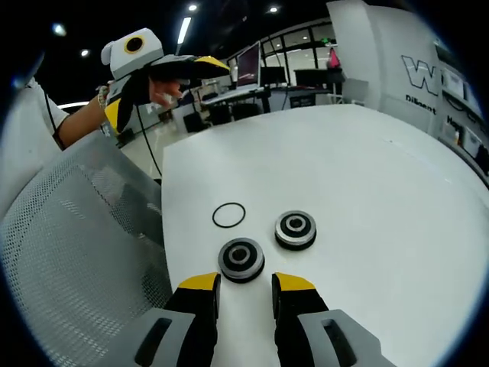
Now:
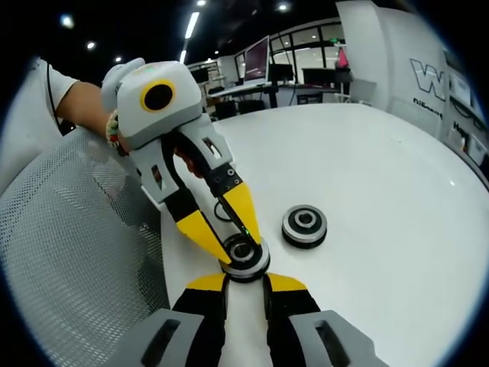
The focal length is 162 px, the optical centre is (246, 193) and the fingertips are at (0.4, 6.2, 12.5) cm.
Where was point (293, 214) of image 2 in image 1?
[284, 219]
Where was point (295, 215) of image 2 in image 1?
[286, 221]
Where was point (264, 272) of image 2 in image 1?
[260, 273]
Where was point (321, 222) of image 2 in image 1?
[310, 226]
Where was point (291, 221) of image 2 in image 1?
[283, 226]
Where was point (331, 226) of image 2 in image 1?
[322, 228]
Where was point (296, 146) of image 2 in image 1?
[288, 151]
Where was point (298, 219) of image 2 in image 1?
[289, 224]
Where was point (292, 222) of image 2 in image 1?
[283, 226]
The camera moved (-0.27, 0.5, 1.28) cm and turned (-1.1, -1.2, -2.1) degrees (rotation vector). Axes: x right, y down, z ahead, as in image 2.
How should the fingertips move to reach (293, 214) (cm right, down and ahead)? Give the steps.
Same point in image 1: (284, 219)
Lens distortion: small
Corrected for the turn = (284, 219) rotated by (1.1, 1.2, 2.1) degrees = (287, 217)
Shift in x = 287 - 293 = -6 px, too small to triangulate
Depth ≈ 14.6 cm
Right of the camera = (x - centre x) · depth / focal length = (293 - 246) · 14.6 / 162 = 4.2 cm
Down from the camera = (y - centre y) · depth / focal length = (214 - 193) · 14.6 / 162 = 1.9 cm
From the fingertips = (right, down, depth) - fingertips = (4.2, 1.9, 14.6) - (0.4, 6.2, 12.5) = (3.8, -4.3, 2.1) cm
Between the fingers? no
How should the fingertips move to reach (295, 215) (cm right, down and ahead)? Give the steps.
Same point in image 1: (286, 221)
Lens distortion: small
Corrected for the turn = (286, 221) rotated by (1.1, 1.2, 2.1) degrees = (288, 219)
Shift in x = 288 - 295 = -7 px, too small to triangulate
Depth ≈ 14.0 cm
Right of the camera ≈ 4.4 cm
Down from the camera ≈ 2.0 cm
From the fingertips = (right, down, depth) - fingertips = (4.4, 2.0, 14.0) - (0.4, 6.2, 12.5) = (4.0, -4.2, 1.5) cm
Between the fingers? no
